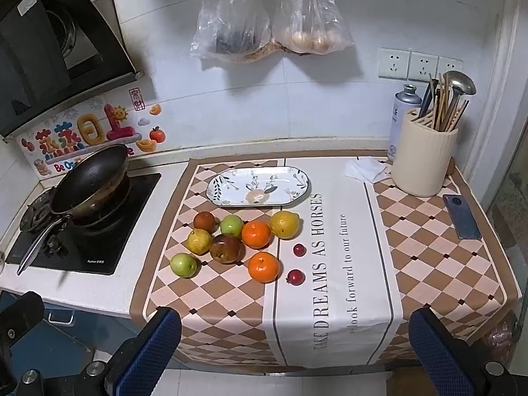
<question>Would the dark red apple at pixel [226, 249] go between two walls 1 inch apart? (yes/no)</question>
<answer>no</answer>
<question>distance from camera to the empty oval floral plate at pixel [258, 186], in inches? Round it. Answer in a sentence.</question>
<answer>From the lens, the empty oval floral plate at pixel [258, 186] is about 30 inches away.</answer>
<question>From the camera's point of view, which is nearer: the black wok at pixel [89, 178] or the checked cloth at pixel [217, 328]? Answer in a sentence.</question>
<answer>In the comparison between the black wok at pixel [89, 178] and the checked cloth at pixel [217, 328], the closer to the camera is the checked cloth.</answer>
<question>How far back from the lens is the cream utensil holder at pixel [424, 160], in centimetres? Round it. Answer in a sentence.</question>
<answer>Along the camera's viewing axis, the cream utensil holder at pixel [424, 160] is 62 centimetres out.</answer>
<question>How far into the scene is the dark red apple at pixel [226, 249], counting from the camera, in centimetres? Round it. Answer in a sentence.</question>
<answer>The dark red apple at pixel [226, 249] lies at roughly 57 centimetres from the camera.</answer>
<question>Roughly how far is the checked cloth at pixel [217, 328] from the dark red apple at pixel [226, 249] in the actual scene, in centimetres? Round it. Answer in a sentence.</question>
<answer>The direct distance between the checked cloth at pixel [217, 328] and the dark red apple at pixel [226, 249] works out to 17 centimetres.</answer>
